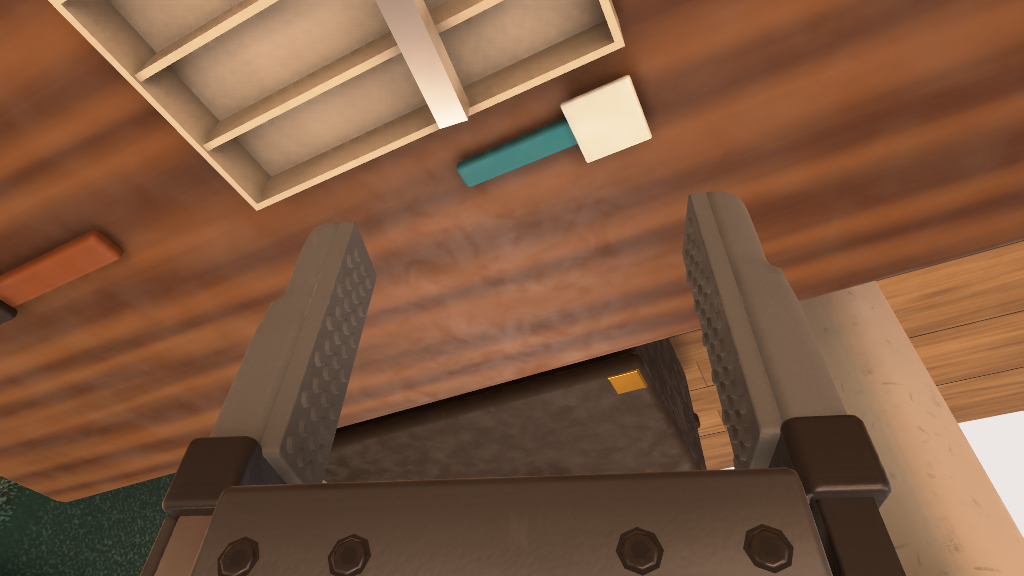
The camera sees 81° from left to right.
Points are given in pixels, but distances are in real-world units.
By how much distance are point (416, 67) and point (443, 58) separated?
0.014 m

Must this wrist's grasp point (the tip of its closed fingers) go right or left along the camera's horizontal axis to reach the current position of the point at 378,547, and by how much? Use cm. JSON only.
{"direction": "left", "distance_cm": 1.7}

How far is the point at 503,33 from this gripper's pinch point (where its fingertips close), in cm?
22.8

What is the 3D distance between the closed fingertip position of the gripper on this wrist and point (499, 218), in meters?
0.291

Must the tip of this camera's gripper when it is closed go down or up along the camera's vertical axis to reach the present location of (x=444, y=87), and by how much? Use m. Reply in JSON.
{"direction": "up", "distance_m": 0.089}

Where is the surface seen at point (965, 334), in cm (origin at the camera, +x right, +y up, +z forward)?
(124.8, -12.8, 164.2)

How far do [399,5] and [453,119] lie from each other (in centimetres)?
6.1

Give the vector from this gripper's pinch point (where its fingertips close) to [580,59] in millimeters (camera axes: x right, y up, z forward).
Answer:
(32, 104, 170)

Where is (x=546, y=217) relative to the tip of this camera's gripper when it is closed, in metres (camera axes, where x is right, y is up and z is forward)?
(0.022, 0.038, 0.287)

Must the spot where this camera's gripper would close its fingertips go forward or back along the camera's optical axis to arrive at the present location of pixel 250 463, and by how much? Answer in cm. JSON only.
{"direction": "back", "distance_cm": 4.3}

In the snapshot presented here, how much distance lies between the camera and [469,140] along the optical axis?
37.4 centimetres

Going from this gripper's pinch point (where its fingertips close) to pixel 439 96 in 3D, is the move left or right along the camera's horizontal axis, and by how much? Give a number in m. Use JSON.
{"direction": "left", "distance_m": 0.039}

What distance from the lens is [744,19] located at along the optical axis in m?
0.318

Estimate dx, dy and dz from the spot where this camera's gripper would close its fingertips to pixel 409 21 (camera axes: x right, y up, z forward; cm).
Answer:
(-4.9, 11.1, 14.4)

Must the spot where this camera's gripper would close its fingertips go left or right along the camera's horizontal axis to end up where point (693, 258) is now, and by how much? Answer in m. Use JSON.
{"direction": "right", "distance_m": 0.034}

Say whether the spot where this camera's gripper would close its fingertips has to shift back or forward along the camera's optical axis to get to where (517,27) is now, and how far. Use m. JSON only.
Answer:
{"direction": "forward", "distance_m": 0.188}

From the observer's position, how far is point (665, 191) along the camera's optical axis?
1.308ft

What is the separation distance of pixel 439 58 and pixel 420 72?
0.012 m

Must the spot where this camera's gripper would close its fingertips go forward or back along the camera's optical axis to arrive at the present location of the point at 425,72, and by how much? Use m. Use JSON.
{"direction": "forward", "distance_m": 0.162}

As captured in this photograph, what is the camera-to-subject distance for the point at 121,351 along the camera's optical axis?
0.536m
